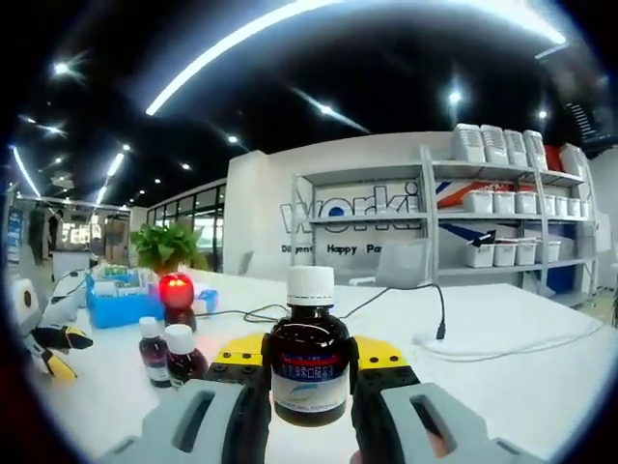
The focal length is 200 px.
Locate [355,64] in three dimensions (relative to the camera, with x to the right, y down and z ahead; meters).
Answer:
(0.399, -1.804, 1.514)

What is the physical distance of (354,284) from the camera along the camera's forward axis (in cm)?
151.4

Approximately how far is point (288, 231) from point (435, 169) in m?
2.163

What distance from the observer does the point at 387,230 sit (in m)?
2.452

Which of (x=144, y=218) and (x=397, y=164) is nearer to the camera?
(x=397, y=164)

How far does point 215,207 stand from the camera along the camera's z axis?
418.0cm

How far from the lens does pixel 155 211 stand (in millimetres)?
5201

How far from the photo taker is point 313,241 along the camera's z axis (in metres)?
2.812

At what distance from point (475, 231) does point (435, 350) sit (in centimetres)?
225.1

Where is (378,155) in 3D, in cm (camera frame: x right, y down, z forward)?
(82.2, -112.9, 252.2)

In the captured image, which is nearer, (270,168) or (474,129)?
(474,129)

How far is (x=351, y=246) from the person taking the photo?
262.4cm

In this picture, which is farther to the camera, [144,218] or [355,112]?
[144,218]

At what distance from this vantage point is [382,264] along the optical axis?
1700mm

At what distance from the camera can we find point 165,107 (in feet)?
5.843

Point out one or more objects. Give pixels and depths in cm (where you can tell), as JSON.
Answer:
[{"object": "medicine bottle", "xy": [309, 367], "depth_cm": 8.5}, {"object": "white bench", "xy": [502, 387]}]

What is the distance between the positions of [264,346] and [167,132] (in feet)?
12.520

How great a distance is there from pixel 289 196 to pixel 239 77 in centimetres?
187.1
